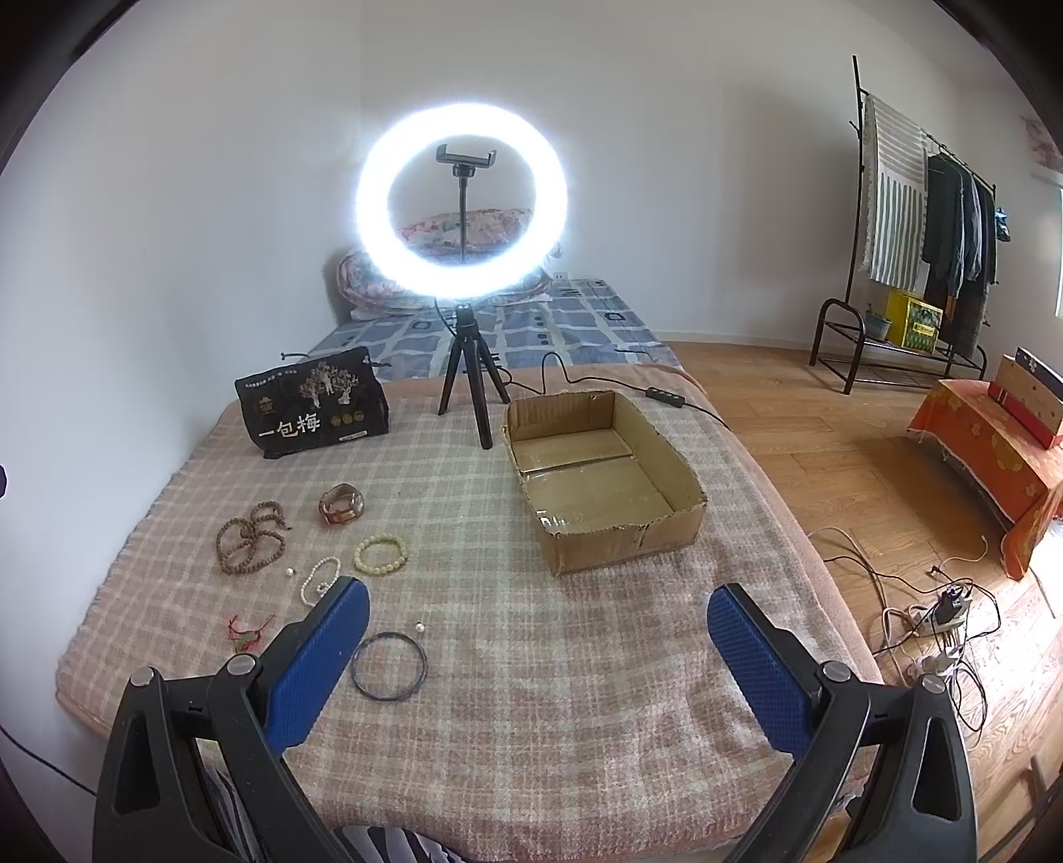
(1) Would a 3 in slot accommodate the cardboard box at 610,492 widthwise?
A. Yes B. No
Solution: B. No
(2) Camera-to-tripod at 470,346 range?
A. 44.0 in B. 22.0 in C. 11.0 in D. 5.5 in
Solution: B. 22.0 in
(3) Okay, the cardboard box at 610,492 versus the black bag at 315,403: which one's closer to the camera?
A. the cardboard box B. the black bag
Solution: A. the cardboard box
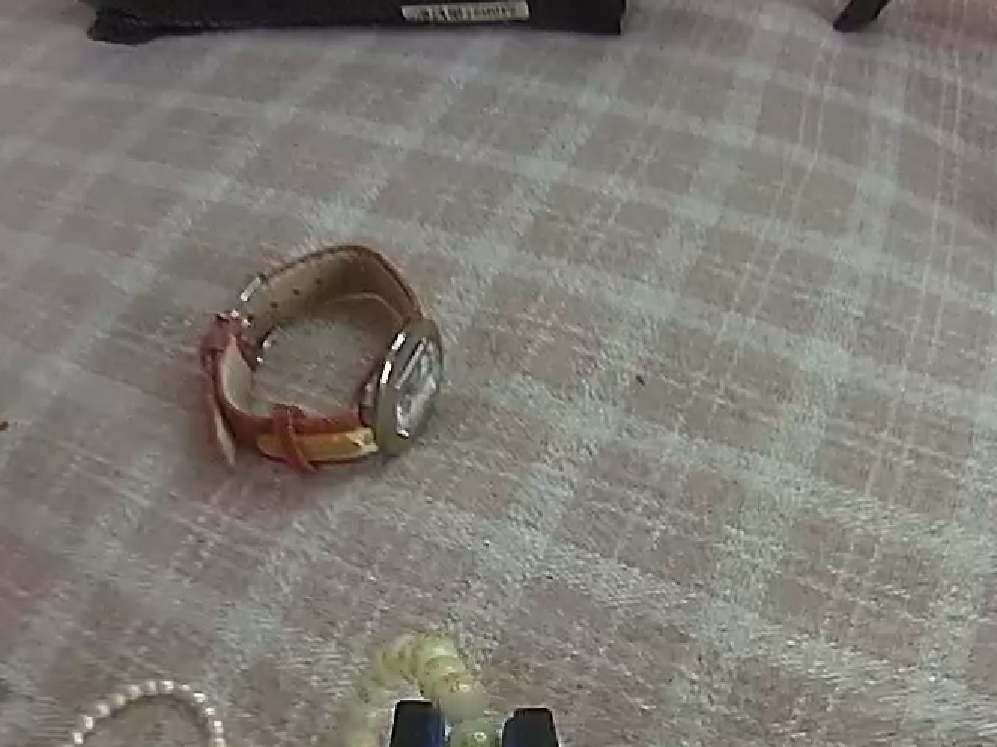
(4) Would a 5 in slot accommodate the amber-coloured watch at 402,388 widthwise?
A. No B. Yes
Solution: B. Yes
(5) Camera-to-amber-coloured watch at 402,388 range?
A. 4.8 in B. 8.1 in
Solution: B. 8.1 in
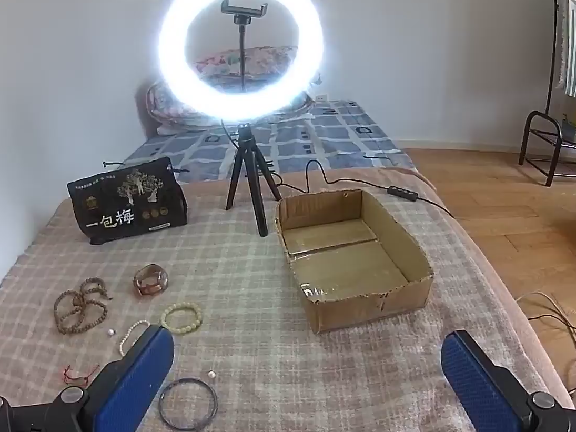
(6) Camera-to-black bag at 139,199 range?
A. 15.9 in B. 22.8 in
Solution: B. 22.8 in
